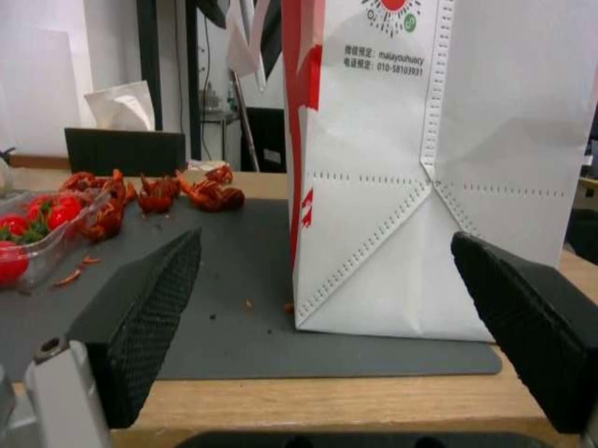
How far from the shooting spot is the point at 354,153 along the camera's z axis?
219mm

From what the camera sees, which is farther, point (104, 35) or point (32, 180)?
point (104, 35)

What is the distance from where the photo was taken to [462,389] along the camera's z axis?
213 millimetres

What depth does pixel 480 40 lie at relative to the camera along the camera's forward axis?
0.673 feet

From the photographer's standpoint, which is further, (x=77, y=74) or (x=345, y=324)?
(x=77, y=74)

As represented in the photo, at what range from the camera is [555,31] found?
0.657 feet

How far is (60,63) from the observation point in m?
0.674

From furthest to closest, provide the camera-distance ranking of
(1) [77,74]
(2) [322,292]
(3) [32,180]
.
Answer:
(1) [77,74] > (3) [32,180] > (2) [322,292]

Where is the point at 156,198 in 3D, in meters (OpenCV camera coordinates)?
(-0.232, -0.028, 0.476)

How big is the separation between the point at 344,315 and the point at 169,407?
0.440ft

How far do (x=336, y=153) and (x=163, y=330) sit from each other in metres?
0.157

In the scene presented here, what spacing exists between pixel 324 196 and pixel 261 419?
12.0 centimetres

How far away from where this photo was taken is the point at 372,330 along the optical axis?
9.72 inches

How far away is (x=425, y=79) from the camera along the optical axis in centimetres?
21.1

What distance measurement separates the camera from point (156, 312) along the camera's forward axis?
0.283 feet

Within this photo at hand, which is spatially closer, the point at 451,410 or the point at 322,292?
the point at 451,410

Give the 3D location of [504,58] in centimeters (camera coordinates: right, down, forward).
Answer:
(14.0, -8.5, 20.6)

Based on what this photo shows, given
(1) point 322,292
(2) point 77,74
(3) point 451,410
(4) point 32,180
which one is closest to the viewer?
(3) point 451,410

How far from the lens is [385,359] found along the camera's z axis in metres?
0.229

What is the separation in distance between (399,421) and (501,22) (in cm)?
20.9

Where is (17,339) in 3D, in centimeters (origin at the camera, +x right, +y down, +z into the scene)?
(-22.3, 6.9, 23.2)

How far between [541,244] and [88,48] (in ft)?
3.088
